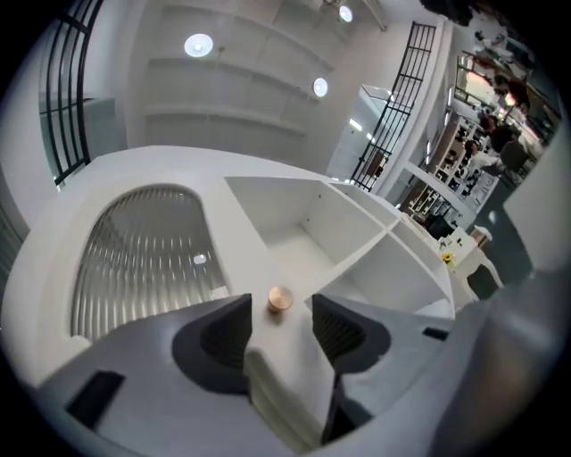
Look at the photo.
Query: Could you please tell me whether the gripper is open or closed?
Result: Open
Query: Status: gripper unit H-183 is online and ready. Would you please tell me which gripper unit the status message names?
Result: H-183
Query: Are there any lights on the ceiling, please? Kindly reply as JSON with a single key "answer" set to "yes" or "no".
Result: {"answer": "yes"}
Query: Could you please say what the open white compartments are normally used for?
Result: Storing or displaying things
Query: Please tell me the depth of point x=299, y=120 as seen from the camera. No need to be exact. Don't use digits.
Result: four hundred twenty-eight centimetres
